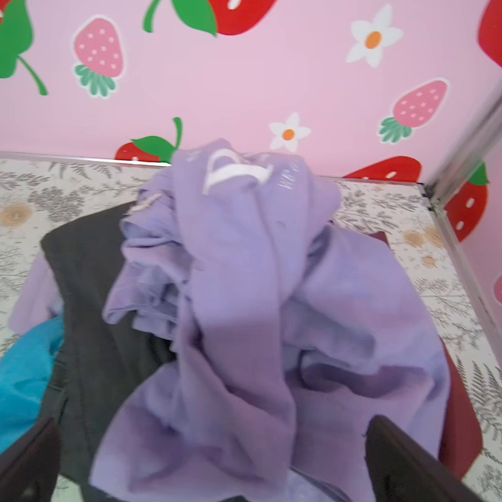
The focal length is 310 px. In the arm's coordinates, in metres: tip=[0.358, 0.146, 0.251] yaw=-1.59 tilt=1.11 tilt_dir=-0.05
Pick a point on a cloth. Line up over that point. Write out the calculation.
Cloth: at (220, 428)
Where the gripper would land: (201, 469)
Gap right in the picture ≈ 0.011 m
Gap up in the picture ≈ 0.017 m
Picture right, in the arm's axes = (cos(yaw), sin(yaw)) = (cos(-1.59), sin(-1.59)) = (-0.019, -1.000)
Picture up, in the arm's axes = (-sin(yaw), cos(yaw)) = (1.000, -0.019)
Move = gap right × picture right + gap up × picture up = 0.011 × (-0.019, -1.000) + 0.017 × (1.000, -0.019) = (0.017, -0.011) m
Target = tip + move = (0.358, 0.146) + (0.017, -0.011) = (0.375, 0.135) m
Distance to move = √(0.017² + (-0.011)²) = 0.02025 m
Lined up before moving (within 0.02 m)? 0.02025 ≥ 0.02, so no
